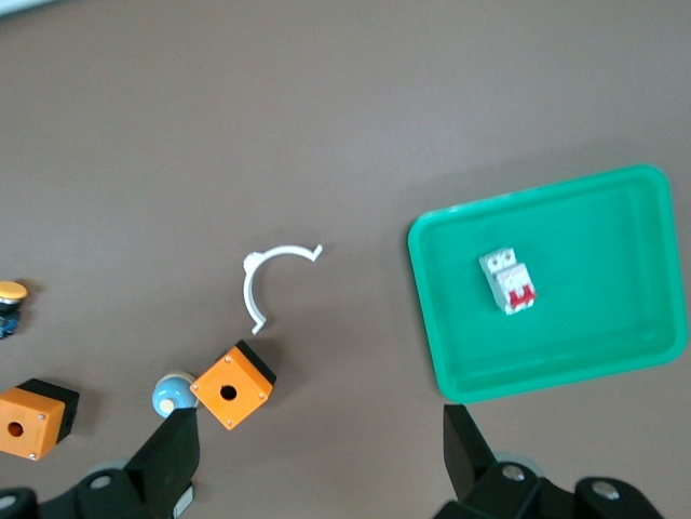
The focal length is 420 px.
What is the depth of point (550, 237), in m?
0.55
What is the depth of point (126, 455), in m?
0.63
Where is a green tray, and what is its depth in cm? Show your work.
Pixel: (594, 238)
Edges: (532, 190), (573, 381)
Span in pixels = sqrt((573 - 532)**2 + (381 - 190)**2) = 195 px
Physical span ~ 26.7 cm
Distance = focal length * physical span / span in pixels = 420 * 26.7 / 195 = 57.5 cm
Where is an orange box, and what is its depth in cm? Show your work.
Pixel: (235, 384)
Edges: (209, 409), (261, 362)
Span in pixels = sqrt((261 - 209)**2 + (409 - 362)**2) = 70 px
Physical span ~ 8.8 cm
Distance = focal length * physical span / span in pixels = 420 * 8.8 / 70 = 52.8 cm
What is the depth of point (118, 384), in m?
0.61
